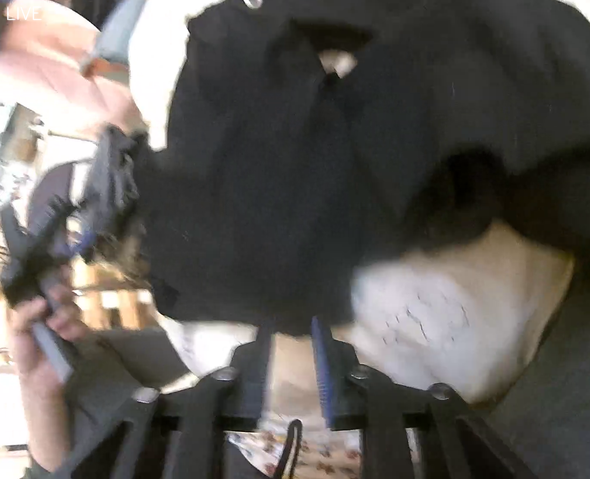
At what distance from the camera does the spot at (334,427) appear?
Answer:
6.5 centimeters
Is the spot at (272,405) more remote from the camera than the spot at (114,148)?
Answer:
No
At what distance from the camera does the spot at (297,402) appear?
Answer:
20.4 centimeters
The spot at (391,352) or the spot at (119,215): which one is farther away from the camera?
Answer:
The spot at (119,215)
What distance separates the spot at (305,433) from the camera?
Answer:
19.7 centimeters
